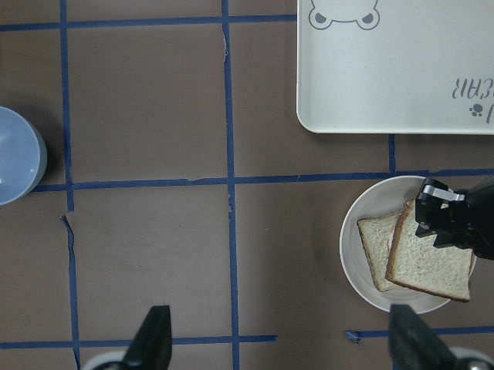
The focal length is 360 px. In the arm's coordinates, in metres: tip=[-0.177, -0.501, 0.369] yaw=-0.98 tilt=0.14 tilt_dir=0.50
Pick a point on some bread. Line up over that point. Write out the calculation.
Bread: at (419, 266)
Where the gripper would land: (256, 231)
Gap right in the picture ≈ 0.215 m
Gap up in the picture ≈ -0.046 m
Picture right, in the arm's axes = (cos(yaw), sin(yaw)) = (cos(-0.98), sin(-0.98)) = (0.557, -0.830)
Picture up, in the arm's axes = (-sin(yaw), cos(yaw)) = (0.830, 0.557)
Move = gap right × picture right + gap up × picture up = 0.215 × (0.557, -0.830) + (-0.046) × (0.830, 0.557) = (0.082, -0.204) m
Target = tip + move = (-0.177, -0.501) + (0.082, -0.204) = (-0.095, -0.705) m
Length of the move = √(0.082² + (-0.204)²) = 0.220 m
Lined up before moving (within 0.02 m)? 0.220 ≥ 0.02, so no
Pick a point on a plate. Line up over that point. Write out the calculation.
Plate: at (387, 196)
Where the gripper would land: (256, 231)
Gap right in the picture ≈ 0.191 m
Gap up in the picture ≈ 0.048 m
Picture right, in the arm's axes = (cos(yaw), sin(yaw)) = (cos(-0.98), sin(-0.98)) = (0.557, -0.830)
Picture up, in the arm's axes = (-sin(yaw), cos(yaw)) = (0.830, 0.557)
Move = gap right × picture right + gap up × picture up = 0.191 × (0.557, -0.830) + 0.048 × (0.830, 0.557) = (0.146, -0.132) m
Target = tip + move = (-0.177, -0.501) + (0.146, -0.132) = (-0.031, -0.633) m
Length of the move = √(0.146² + (-0.132)²) = 0.197 m
Lined up before moving (within 0.02 m)? 0.197 ≥ 0.02, so no
